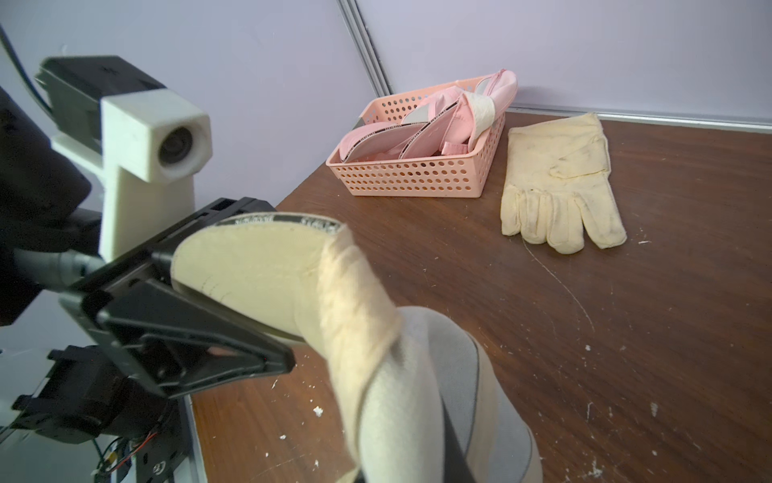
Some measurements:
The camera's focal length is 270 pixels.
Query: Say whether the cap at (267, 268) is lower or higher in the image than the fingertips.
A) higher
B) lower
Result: A) higher
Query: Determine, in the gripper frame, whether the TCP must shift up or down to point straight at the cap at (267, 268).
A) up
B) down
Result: A) up
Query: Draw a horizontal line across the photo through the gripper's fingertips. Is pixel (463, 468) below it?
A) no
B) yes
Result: B) yes
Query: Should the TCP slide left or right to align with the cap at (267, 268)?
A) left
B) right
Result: A) left
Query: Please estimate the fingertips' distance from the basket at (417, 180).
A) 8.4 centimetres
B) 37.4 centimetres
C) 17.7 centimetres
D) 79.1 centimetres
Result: B) 37.4 centimetres
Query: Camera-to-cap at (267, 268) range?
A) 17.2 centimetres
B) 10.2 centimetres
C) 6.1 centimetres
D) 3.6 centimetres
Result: B) 10.2 centimetres
